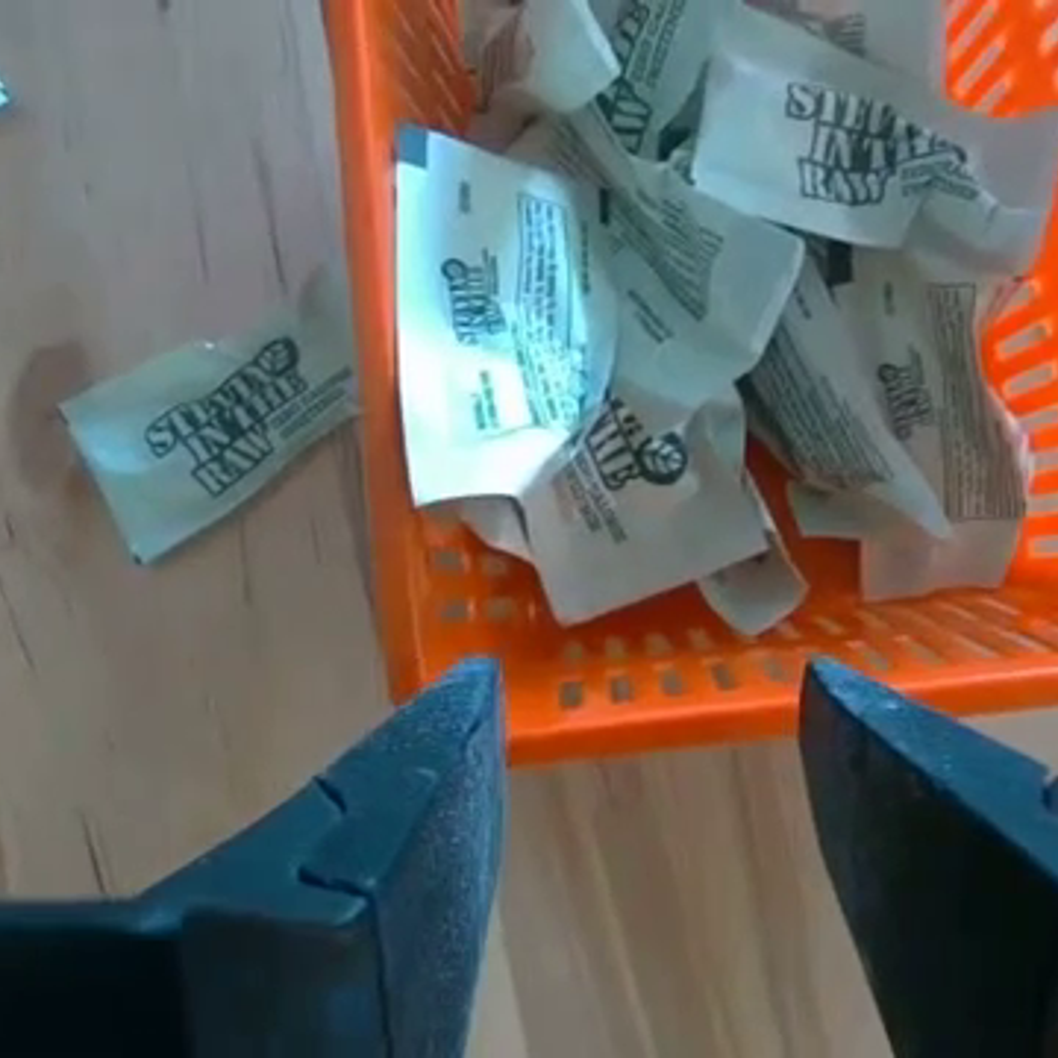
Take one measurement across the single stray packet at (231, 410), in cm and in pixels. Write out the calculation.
Physical size ~ 3.0 cm
Edge pixels: (197, 342), (268, 484)
Apparent size = sqrt((268 - 197)**2 + (484 - 342)**2) = 159 px
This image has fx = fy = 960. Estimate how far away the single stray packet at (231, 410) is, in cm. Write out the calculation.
Distance = focal length * physical size / apparent size = 960 * 3.0 / 159 = 18.1 cm
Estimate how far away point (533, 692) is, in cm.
13.4
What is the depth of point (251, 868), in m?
0.062
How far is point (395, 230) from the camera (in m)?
0.129
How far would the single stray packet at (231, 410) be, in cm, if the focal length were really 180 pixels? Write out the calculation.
Distance = focal length * physical size / apparent size = 180 * 3.0 / 159 = 3.4 cm
